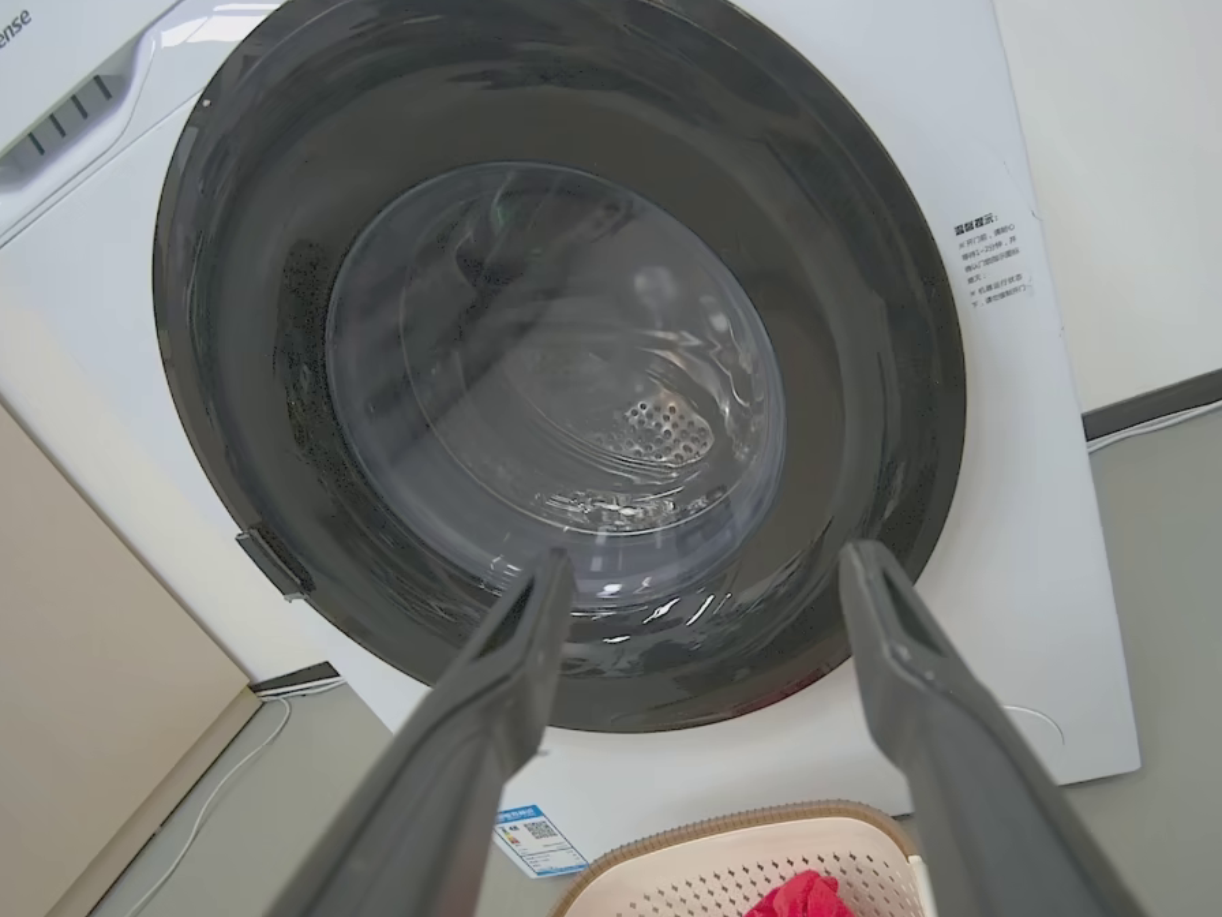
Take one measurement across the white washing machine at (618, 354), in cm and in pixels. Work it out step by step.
Actual size ~ 59.8 cm
Edge pixels: (135, 439), (1050, 279)
Size in pixels = sqrt((1050 - 135)**2 + (439 - 279)**2) = 929 px
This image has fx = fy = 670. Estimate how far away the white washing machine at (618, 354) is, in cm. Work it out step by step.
Depth = focal length * actual size / size in pixels = 670 * 59.8 / 929 = 43.1 cm
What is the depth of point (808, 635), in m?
0.430
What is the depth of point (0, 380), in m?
0.968
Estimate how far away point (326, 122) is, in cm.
33.0
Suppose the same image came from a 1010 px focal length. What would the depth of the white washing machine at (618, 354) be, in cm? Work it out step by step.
Depth = focal length * actual size / size in pixels = 1010 * 59.8 / 929 = 65.0 cm
